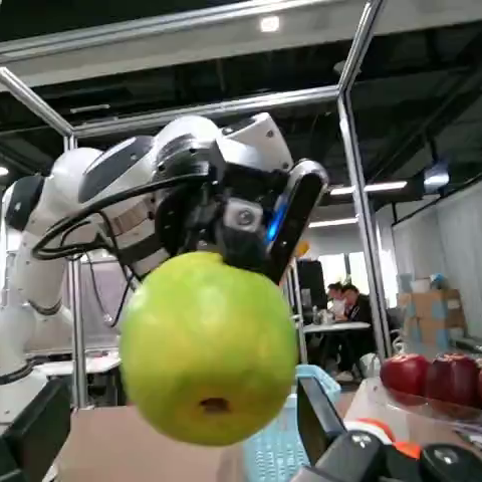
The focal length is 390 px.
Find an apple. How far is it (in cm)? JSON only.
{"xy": [210, 353], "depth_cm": 14.4}
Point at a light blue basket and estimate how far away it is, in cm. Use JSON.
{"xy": [272, 452], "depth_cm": 74.7}
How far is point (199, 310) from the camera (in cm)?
15.3
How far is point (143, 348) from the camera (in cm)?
15.3
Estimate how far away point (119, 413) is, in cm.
139.9
